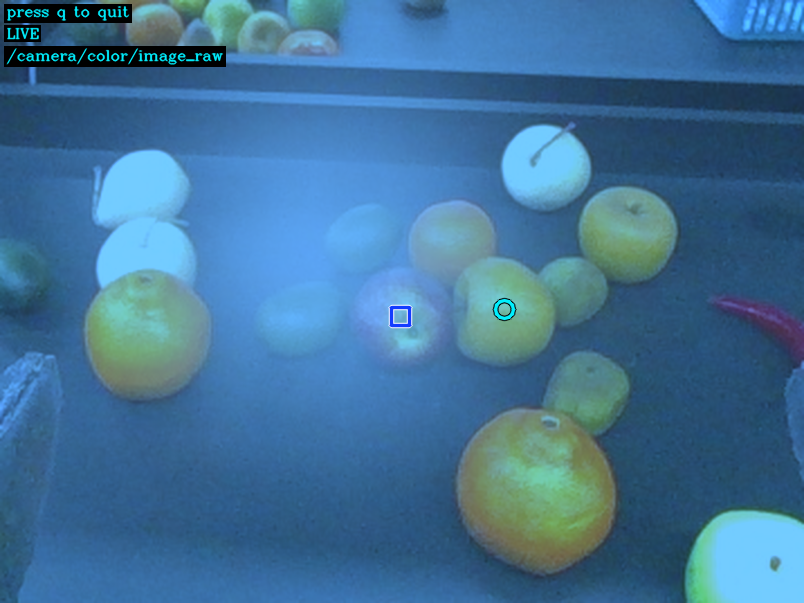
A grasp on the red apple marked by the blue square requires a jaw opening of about 7.9 cm.
